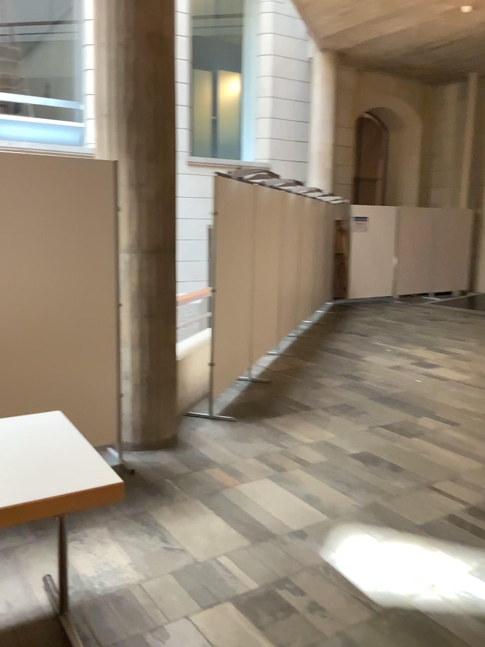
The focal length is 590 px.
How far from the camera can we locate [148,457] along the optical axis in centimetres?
397

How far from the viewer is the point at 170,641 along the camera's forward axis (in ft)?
7.40

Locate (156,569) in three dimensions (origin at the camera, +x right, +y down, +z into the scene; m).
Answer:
(-0.39, 1.12, 2.72)

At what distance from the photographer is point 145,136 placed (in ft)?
12.4

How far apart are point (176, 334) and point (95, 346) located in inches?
29.3

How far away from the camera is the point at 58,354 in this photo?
3607mm

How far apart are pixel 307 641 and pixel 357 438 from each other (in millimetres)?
2277

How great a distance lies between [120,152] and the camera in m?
3.77

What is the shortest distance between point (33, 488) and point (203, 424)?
2.84 m

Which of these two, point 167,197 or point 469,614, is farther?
point 167,197

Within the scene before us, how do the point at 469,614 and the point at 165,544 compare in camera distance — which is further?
the point at 165,544

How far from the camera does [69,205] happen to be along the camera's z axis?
351 centimetres

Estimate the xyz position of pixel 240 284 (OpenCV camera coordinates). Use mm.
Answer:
(-17, -329, 4987)

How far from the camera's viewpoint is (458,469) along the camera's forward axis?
3921 mm

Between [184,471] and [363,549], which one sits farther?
[184,471]

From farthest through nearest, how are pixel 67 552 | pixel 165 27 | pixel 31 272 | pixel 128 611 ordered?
pixel 165 27
pixel 31 272
pixel 67 552
pixel 128 611

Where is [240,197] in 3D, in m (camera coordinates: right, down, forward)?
(-0.02, -1.02, 4.79)

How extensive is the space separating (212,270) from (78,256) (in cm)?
129

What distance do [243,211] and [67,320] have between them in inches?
74.2

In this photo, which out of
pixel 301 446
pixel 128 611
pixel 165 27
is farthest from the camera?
pixel 301 446

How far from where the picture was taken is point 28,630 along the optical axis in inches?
90.0

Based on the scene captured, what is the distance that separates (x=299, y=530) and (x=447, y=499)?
0.98 m

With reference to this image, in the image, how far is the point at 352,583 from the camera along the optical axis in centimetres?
264
